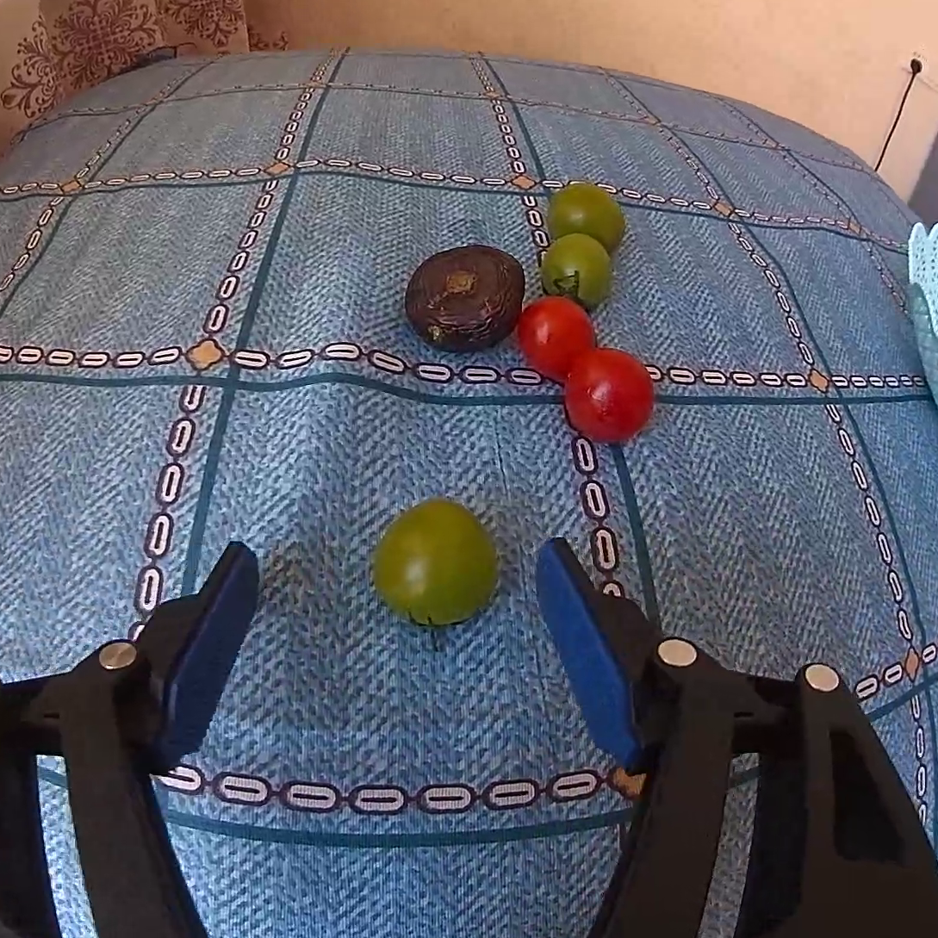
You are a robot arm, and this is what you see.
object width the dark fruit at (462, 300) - 39mm
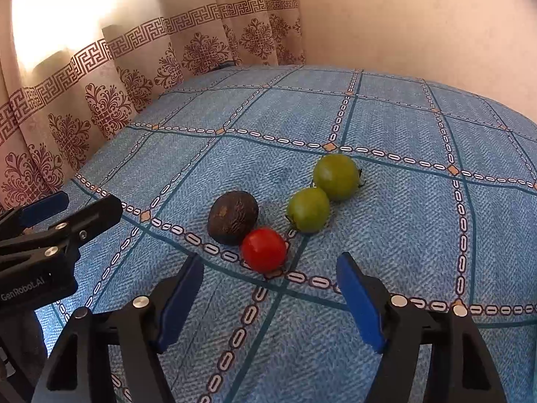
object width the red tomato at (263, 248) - 26mm
